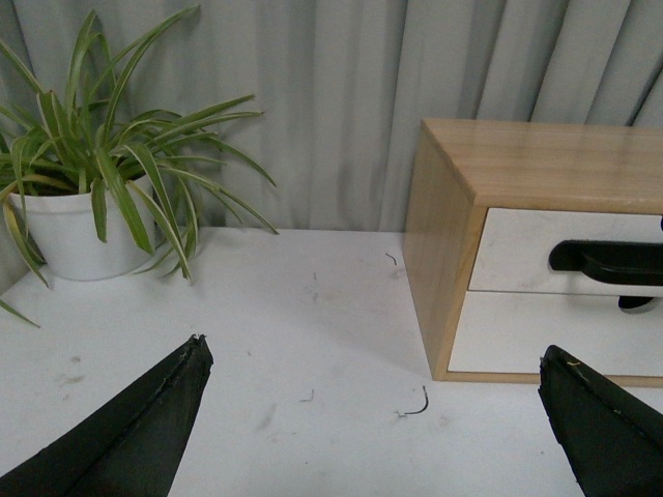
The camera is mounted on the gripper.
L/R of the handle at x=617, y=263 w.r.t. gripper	Right
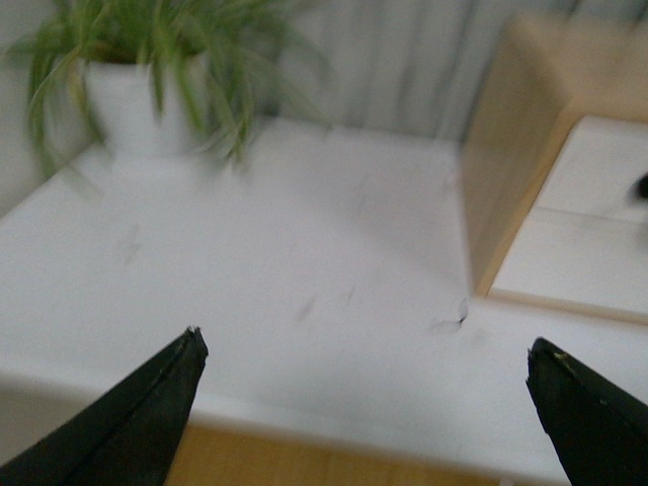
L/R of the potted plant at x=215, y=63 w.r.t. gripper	Left
